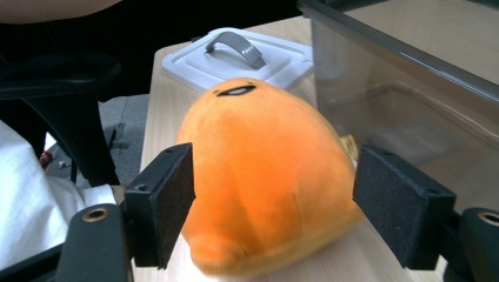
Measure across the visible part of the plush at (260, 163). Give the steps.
Real size ≈ 12.8 cm
Endpoints: (244, 77), (280, 265)
Apparent size = sqrt((280 - 244)^2 + (265 - 77)^2) = 191 px
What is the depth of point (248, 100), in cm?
16.3
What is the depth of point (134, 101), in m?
1.689
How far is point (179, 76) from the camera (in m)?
0.400
